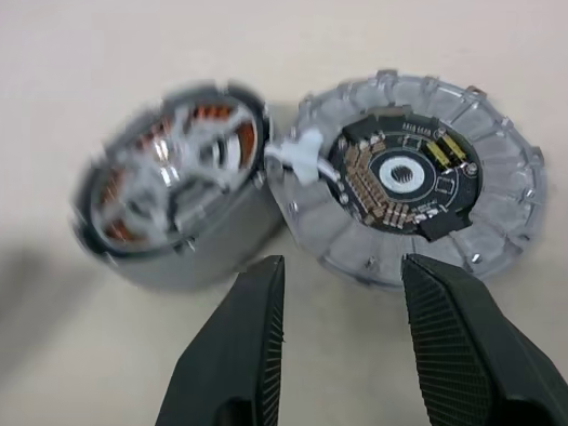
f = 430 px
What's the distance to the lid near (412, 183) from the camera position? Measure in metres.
0.135 meters
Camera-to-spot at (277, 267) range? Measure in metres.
0.091 meters
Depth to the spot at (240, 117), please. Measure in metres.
0.160 meters
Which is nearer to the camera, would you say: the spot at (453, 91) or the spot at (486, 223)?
the spot at (486, 223)
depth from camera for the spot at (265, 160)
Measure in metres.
0.142 meters
